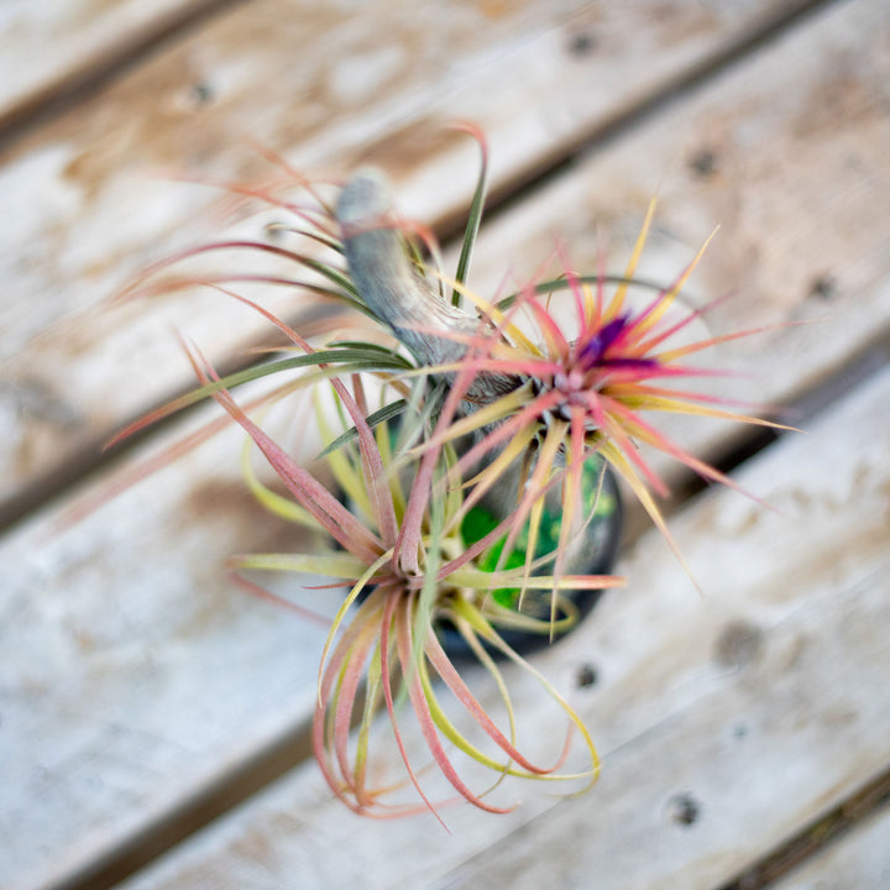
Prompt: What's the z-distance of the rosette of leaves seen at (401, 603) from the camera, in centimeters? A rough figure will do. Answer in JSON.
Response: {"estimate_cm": 26}

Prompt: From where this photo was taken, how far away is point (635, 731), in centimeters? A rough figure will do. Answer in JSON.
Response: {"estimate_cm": 34}

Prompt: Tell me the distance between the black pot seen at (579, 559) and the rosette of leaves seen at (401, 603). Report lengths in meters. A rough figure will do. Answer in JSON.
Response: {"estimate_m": 0.08}

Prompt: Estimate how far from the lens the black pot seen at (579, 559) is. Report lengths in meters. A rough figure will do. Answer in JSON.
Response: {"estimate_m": 0.33}

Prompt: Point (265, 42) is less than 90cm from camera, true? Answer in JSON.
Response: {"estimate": true}

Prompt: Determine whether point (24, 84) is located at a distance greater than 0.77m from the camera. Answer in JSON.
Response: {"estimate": false}

